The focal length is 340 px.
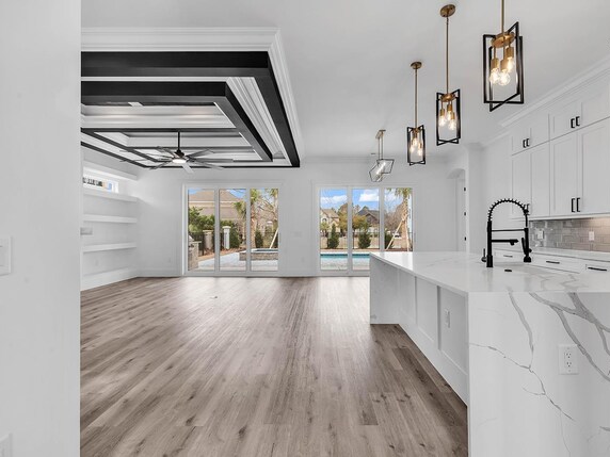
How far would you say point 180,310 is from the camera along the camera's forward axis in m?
4.70

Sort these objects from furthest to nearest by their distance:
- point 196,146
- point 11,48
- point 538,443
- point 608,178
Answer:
point 196,146, point 608,178, point 538,443, point 11,48

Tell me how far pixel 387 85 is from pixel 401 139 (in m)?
2.55

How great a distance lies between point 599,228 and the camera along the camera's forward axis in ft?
13.3

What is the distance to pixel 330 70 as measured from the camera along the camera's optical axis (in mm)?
3622

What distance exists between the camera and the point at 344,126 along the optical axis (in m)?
5.58

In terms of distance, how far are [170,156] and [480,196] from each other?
634 centimetres

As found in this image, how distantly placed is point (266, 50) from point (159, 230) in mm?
6223

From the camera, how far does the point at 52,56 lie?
4.06 feet

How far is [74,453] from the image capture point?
4.48 ft

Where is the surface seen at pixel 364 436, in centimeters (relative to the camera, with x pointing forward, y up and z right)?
(179, -111, 32)

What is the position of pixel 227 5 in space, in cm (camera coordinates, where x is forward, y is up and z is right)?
(264, 173, -60)

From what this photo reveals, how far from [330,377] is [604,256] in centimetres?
330

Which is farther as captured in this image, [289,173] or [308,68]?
[289,173]

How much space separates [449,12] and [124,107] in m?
4.48

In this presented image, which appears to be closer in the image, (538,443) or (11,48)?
(11,48)

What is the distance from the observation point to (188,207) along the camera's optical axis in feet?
27.3

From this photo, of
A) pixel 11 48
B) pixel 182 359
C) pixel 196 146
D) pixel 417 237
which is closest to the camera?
pixel 11 48

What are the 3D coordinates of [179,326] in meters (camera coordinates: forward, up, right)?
(3.91, -1.12, -1.43)

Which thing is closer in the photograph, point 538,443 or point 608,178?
point 538,443

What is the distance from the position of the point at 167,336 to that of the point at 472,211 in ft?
19.2

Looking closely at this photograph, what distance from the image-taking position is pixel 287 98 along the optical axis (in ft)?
13.9

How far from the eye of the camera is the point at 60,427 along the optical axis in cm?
128
